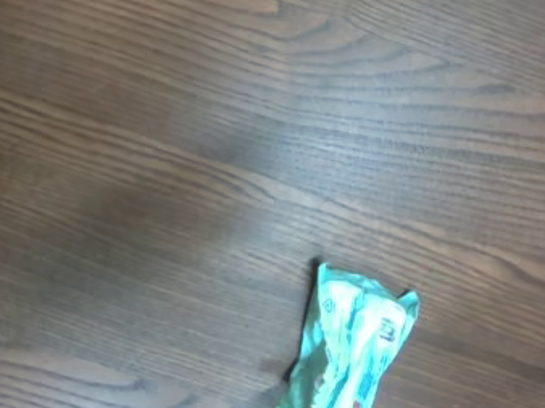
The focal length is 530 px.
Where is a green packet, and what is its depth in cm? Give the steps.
Location: (361, 321)
Edge pixels: (302, 340), (386, 367)
Size in the image = √((386 − 302)² + (367 − 340)²) = 88 px
Physical size ≈ 5.8 cm
Distance from the camera = focal length × physical size / size in the image = 530 × 5.8 / 88 = 34.9 cm
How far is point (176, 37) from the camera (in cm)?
37.2
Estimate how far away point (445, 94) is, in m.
0.386
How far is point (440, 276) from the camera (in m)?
0.383
